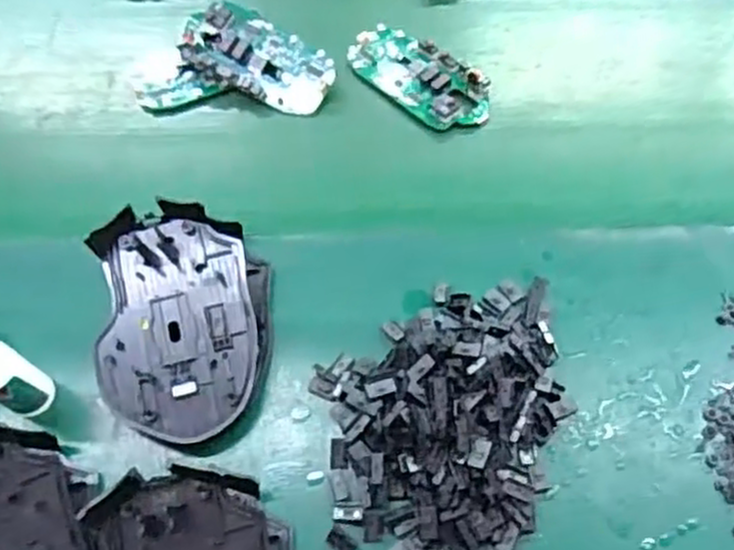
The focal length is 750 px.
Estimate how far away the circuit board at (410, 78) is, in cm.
45.5
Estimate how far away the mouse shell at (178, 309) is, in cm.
36.1
